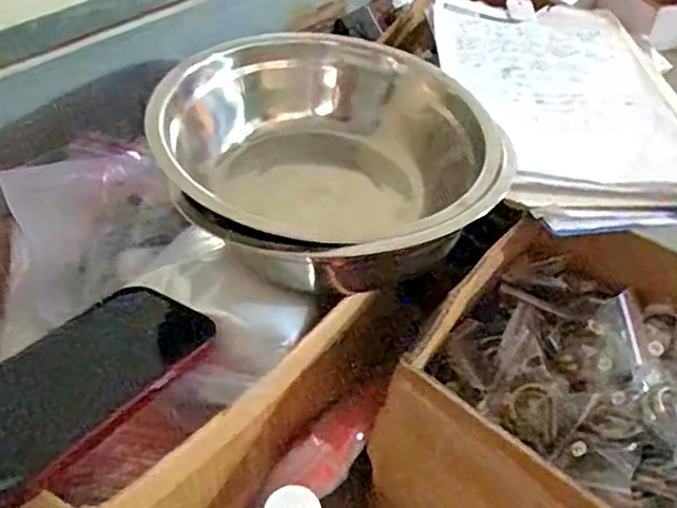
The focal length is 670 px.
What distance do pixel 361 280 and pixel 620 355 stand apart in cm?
19.7

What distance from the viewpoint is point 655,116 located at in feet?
1.998

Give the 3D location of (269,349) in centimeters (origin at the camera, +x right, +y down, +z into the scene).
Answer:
(-4.3, 5.9, 42.7)

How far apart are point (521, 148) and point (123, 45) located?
34.0 cm

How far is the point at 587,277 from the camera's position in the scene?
523mm

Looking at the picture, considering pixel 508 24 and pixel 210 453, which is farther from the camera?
pixel 508 24

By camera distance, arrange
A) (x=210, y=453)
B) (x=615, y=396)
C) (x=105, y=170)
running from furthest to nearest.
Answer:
(x=105, y=170) > (x=615, y=396) > (x=210, y=453)

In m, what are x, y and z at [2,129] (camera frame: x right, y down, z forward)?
(-0.254, -0.095, 0.509)

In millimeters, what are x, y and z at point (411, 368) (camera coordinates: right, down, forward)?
(46, 71, 425)

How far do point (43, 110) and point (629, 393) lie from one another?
48.1 cm

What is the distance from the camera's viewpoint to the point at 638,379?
47.0cm

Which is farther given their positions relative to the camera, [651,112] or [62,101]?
[651,112]

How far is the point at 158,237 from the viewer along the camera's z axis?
1.776ft

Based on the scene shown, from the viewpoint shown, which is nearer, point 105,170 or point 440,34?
point 105,170

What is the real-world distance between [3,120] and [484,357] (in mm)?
410

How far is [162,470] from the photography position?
364 millimetres

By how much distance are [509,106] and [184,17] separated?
0.298 metres

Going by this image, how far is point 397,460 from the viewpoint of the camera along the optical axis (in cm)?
45.8

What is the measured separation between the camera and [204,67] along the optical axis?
0.516 meters

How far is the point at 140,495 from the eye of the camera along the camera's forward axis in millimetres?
356

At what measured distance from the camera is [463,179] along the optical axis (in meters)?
0.477

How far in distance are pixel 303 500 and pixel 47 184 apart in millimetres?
335

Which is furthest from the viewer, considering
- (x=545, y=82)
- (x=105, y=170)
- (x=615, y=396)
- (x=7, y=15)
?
(x=545, y=82)
